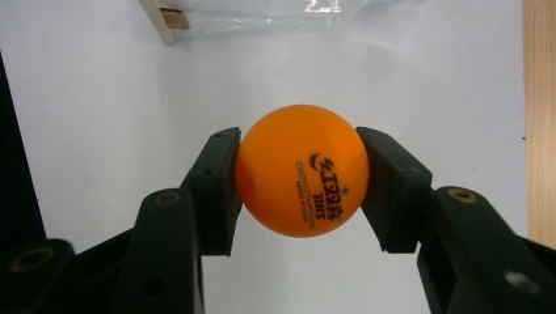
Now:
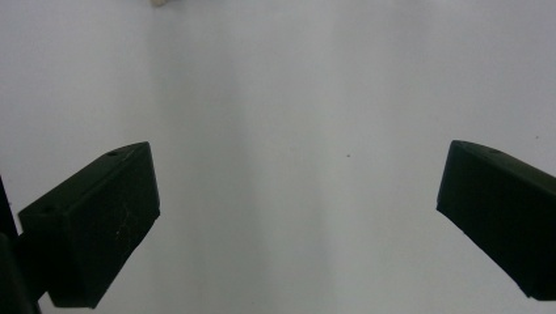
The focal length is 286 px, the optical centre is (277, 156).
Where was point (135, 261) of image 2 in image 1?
hidden
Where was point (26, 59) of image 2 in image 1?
[57, 82]
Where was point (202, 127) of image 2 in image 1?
[201, 146]
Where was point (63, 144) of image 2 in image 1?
[85, 153]
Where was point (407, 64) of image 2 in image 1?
[371, 104]
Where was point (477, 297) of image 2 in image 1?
[418, 294]
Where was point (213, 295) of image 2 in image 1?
[204, 282]
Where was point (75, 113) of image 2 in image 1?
[96, 128]
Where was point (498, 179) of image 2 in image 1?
on the gripper
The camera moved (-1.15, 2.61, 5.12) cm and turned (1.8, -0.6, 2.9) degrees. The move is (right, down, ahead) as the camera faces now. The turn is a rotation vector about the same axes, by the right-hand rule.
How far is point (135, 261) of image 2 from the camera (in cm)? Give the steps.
In image 1: hidden, so can't triangulate
Depth ~ 24.7 cm
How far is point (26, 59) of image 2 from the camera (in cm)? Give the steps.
In image 1: (57, 82)
Lens distortion: small
With the camera's turn undone = (57, 82) rotated by (-1.8, 0.6, -2.9) degrees = (60, 103)
Parallax in y = 103 - 59 = 44 px
Pixels from centre = 103 - 156 = -53 px
Depth = (focal length * move down - pixels from centre * move ahead) / parallax = (286 * 2.61 - (-53) * 5.12) / 44 = (746.46 - (-271.36)) / 44 = 1017.82 / 44 = 23.1 cm
